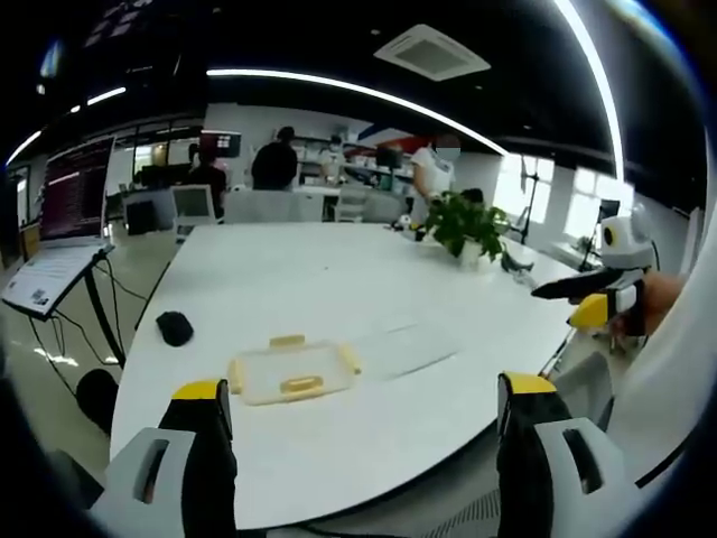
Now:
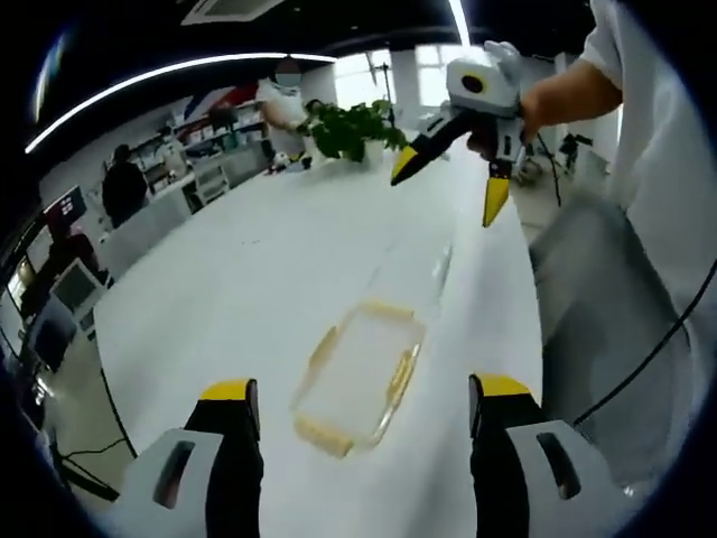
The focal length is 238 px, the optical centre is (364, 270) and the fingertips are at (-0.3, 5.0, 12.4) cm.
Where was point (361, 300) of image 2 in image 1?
[340, 342]
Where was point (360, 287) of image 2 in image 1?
[355, 335]
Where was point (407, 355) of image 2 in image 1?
[317, 380]
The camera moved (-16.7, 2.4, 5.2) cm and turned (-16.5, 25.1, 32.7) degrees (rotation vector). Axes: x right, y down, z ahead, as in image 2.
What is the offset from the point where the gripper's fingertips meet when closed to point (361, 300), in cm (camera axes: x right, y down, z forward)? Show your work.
Match in image 1: (340, 342)
Lens distortion: small
With the camera's turn undone = (340, 342) rotated by (16.5, -25.1, -32.7) degrees = (261, 310)
Disparity in x = 261 - 361 = -100 px
Pixels from centre = 261 - 364 = -103 px
Depth = (focal length * move right - pixels from centre * move ahead) / disparity = (238 * (-16.7) - (-103) * 5.2) / (-100) = (-3974.6 - (-535.6)) / (-100) = -3439 / (-100) = 34.4 cm
Right of the camera = (x - centre x) * depth / focal length = (361 - 364) * 34.4 / 238 = -0.4 cm
Down from the camera = (y - centre y) * depth / focal length = (300 - 270) * 34.4 / 238 = 4.3 cm
Offset = (right, down, depth) - fingertips = (-0.4, 4.3, 34.4) - (-0.3, 5.0, 12.4) = (-0.1, -0.7, 22.0) cm
Between the fingers? no
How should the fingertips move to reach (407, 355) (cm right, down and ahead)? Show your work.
Match in image 1: (317, 380)
Lens distortion: small
With the camera's turn undone = (317, 380) rotated by (16.5, -25.1, -32.7) degrees = (264, 354)
Disparity in x = 264 - 407 = -143 px
Pixels from centre = 264 - 364 = -100 px
Depth = (focal length * move right - pixels from centre * move ahead) / disparity = (238 * (-16.7) - (-100) * 5.2) / (-143) = (-3974.6 - (-520)) / (-143) = -3454.6 / (-143) = 24.2 cm
Right of the camera ≈ 4.6 cm
Down from the camera ≈ 9.2 cm
Offset = (right, down, depth) - fingertips = (4.6, 9.2, 24.2) - (-0.3, 5.0, 12.4) = (4.9, 4.2, 11.8) cm
Between the fingers? no
